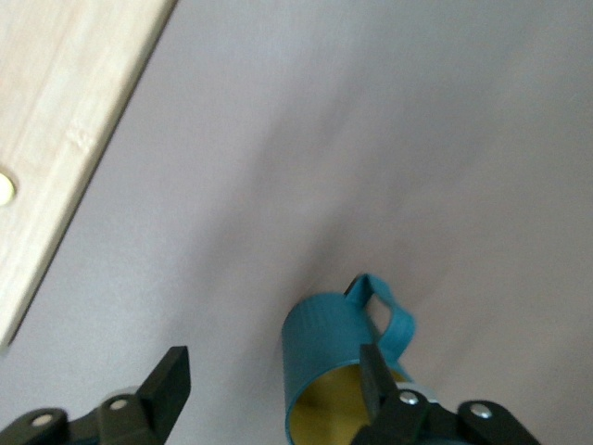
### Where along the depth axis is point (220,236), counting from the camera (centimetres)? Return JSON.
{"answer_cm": 27.1}

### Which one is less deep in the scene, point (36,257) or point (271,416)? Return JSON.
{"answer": "point (36,257)"}

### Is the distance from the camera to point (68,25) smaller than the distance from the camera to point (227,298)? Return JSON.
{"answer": true}

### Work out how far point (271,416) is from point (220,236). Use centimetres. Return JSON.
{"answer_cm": 17.1}

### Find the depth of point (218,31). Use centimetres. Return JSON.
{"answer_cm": 23.6}

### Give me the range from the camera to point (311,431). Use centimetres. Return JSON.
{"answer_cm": 22.4}

